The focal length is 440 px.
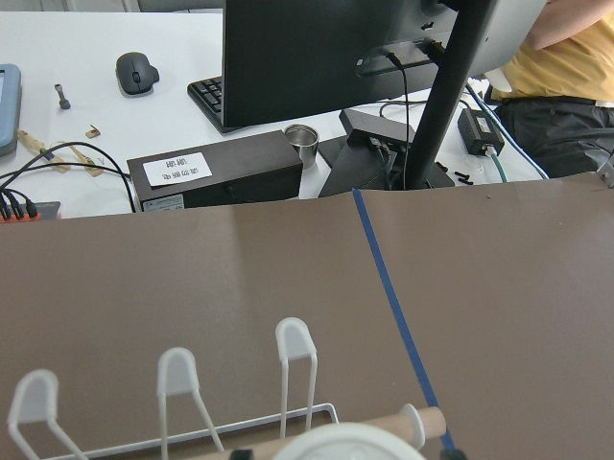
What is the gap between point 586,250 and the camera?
0.54 m

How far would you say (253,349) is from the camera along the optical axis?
40.9 centimetres

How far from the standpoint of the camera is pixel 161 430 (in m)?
0.34

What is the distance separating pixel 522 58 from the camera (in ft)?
4.00

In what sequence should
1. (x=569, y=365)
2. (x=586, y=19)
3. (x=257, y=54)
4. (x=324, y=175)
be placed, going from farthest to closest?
(x=586, y=19), (x=324, y=175), (x=257, y=54), (x=569, y=365)

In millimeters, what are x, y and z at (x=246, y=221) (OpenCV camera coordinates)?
(-70, -8, 503)

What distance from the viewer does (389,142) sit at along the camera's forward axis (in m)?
0.72

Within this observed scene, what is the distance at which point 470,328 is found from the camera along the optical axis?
452mm

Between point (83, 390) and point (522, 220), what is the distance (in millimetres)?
514

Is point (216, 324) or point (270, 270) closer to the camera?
point (216, 324)

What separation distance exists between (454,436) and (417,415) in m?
0.21

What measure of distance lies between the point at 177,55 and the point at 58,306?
2.096 ft

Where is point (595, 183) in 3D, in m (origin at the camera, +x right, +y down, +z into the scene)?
(0.403, -0.063, 0.621)

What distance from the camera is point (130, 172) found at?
580mm

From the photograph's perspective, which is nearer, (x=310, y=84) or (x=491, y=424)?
(x=491, y=424)

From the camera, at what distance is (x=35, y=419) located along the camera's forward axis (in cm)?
20.9

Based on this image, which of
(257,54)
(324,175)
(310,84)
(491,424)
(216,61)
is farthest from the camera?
(216,61)

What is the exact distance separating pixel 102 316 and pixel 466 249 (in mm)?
394

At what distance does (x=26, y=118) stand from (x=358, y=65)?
0.55 m

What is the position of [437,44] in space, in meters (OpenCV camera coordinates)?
(0.176, -0.250, 0.601)

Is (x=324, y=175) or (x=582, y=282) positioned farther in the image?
(x=324, y=175)

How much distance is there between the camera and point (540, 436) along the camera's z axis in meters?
0.39

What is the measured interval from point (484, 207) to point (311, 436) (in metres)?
0.46
